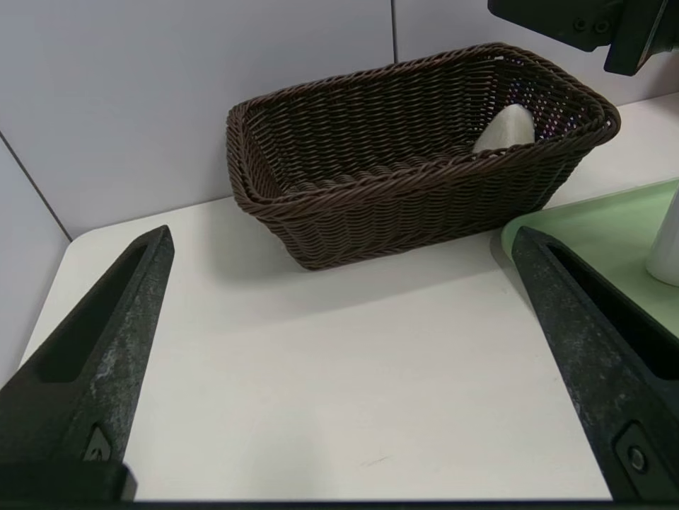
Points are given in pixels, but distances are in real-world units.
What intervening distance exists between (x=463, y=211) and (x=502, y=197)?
0.105ft

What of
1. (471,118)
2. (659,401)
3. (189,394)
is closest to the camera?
(659,401)

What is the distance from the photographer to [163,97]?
0.44 metres

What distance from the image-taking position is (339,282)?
1.299 ft

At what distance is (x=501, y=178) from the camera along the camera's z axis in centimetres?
35.3

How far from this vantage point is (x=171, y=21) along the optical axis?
15.83 inches

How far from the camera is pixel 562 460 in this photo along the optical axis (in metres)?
0.27

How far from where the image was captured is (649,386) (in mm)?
75

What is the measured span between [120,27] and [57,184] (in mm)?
188

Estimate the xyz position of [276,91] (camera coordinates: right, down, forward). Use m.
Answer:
(-0.065, -0.167, 0.459)

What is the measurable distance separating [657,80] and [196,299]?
558 millimetres

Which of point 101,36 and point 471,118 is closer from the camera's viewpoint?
point 101,36

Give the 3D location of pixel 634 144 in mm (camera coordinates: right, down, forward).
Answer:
(301, -113, 490)

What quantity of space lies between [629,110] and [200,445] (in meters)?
0.57

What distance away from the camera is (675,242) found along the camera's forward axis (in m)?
0.33

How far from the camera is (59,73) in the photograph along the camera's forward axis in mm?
407

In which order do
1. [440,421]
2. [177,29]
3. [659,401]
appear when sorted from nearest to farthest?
[659,401], [440,421], [177,29]

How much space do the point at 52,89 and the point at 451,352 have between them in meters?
0.43

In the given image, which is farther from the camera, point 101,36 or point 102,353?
point 101,36

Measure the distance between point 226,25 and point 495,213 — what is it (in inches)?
11.67

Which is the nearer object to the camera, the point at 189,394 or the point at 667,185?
the point at 189,394

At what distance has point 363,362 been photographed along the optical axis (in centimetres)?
33.2

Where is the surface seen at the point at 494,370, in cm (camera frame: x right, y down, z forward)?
(10.3, 7.8, 31.5)
